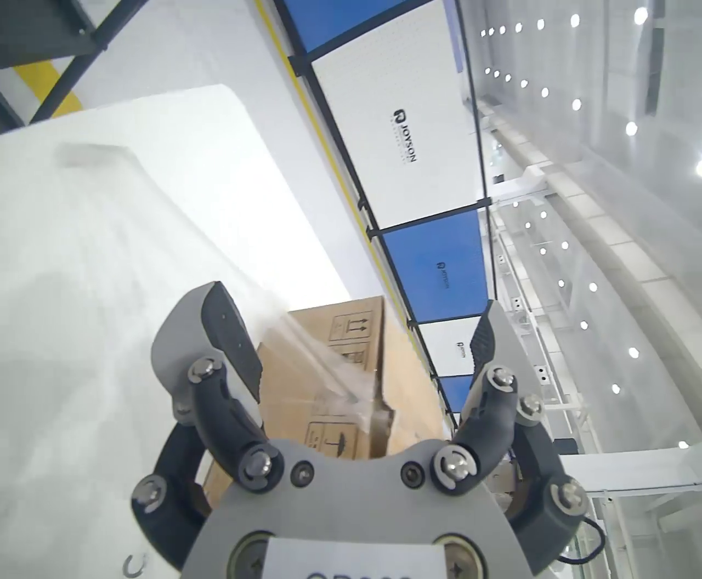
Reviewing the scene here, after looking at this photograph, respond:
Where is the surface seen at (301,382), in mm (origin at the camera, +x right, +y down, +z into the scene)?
(-57, 94, 263)

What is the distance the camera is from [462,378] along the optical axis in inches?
170.37

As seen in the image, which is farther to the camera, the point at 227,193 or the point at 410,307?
the point at 410,307

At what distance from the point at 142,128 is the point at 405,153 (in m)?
2.24

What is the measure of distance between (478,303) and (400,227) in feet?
4.61

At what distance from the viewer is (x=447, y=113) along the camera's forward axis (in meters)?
1.91

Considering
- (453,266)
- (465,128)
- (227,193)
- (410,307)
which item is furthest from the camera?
(410,307)

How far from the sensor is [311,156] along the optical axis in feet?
6.17

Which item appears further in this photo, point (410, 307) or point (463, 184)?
point (410, 307)

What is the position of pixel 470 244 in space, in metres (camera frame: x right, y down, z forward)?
(1.125, -0.461, 2.625)

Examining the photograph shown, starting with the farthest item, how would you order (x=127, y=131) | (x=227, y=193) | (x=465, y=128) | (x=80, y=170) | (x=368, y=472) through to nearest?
(x=465, y=128), (x=227, y=193), (x=127, y=131), (x=80, y=170), (x=368, y=472)

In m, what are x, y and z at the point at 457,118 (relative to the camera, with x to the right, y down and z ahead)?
(0.744, -1.290, 1.923)

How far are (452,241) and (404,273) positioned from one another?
25.34 inches

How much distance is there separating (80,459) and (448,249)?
9.314 ft

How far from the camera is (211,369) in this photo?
0.239 feet

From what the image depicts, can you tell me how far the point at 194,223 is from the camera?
276mm

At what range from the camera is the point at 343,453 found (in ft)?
0.67

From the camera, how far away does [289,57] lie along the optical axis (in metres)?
1.80

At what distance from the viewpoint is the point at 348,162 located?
230.0cm

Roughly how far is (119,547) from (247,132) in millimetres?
471

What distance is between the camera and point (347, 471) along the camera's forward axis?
0.198 ft

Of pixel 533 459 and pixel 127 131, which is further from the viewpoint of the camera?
pixel 127 131
